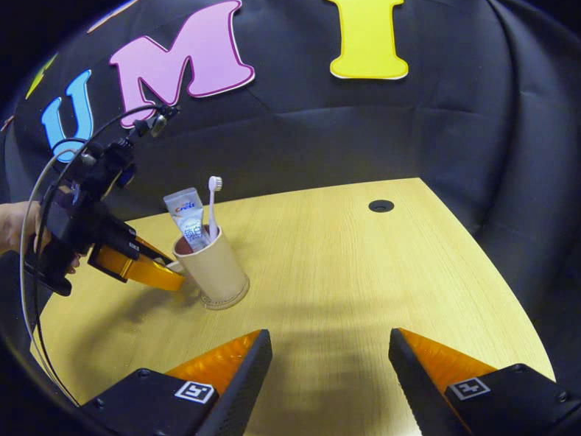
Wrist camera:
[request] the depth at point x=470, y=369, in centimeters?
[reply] Somewhere near 6.3 centimeters.
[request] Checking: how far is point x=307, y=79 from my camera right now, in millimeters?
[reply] Maybe 413 millimeters.
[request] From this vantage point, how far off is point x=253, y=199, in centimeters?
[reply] 63.2 centimeters.
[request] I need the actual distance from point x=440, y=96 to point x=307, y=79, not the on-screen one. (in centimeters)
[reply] About 30.1 centimeters, straight-line.
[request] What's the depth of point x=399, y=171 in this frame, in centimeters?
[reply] Looks like 55.6 centimeters.
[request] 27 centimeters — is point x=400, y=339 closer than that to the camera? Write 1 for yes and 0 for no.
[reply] 1
